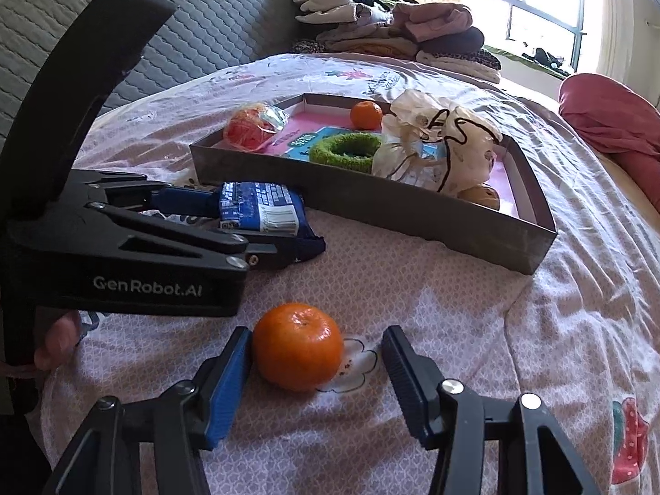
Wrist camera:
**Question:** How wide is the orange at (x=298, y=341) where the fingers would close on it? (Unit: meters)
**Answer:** 0.037 m

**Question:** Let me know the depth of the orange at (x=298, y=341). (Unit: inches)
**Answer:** The orange at (x=298, y=341) sits about 4.1 in away.

